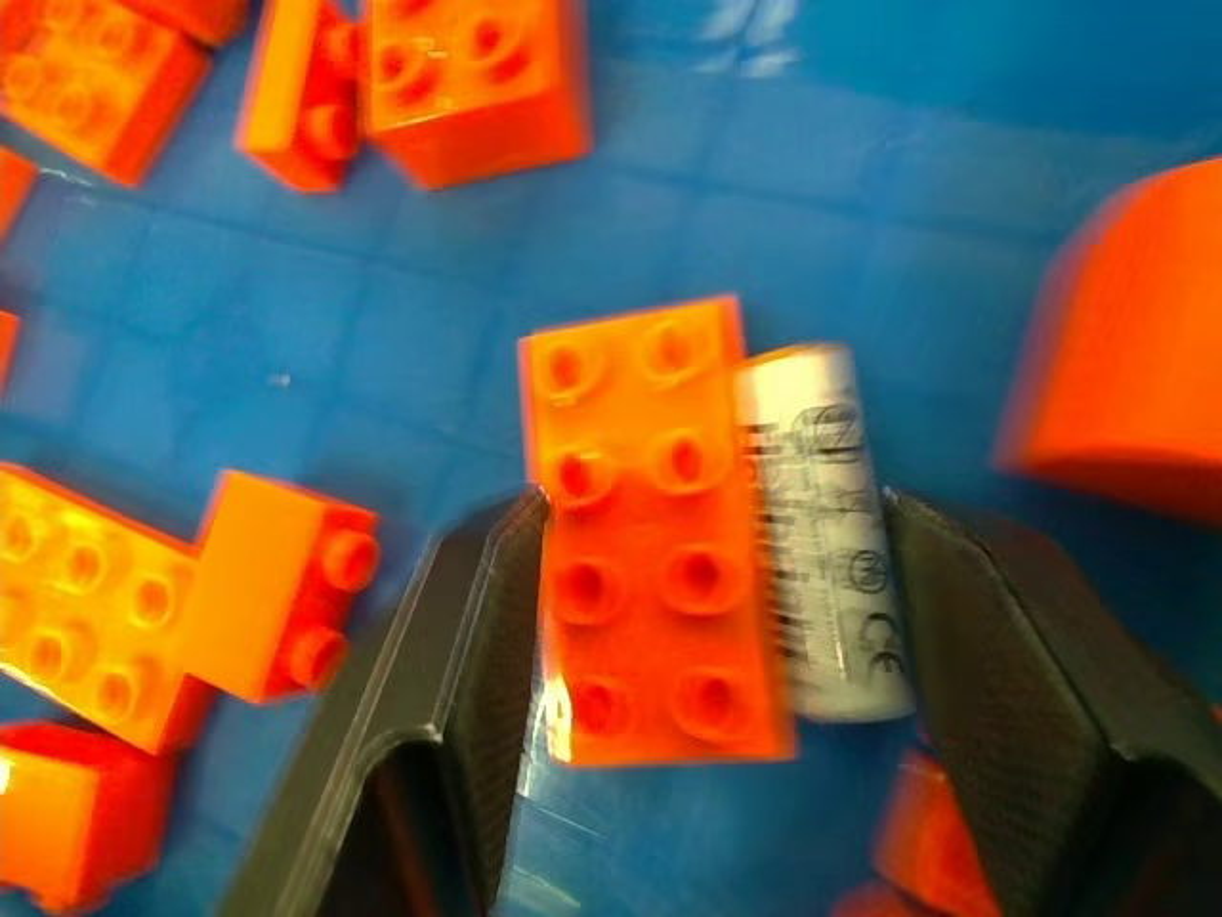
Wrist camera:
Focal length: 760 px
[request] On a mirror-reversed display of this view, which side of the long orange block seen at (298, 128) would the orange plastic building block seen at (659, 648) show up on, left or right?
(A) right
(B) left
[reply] B
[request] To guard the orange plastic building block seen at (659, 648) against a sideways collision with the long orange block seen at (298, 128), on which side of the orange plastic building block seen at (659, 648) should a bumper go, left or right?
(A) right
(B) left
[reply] B
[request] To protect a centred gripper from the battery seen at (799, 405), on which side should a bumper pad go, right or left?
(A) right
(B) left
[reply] A
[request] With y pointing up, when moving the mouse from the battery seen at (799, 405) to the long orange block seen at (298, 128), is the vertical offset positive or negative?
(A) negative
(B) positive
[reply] B
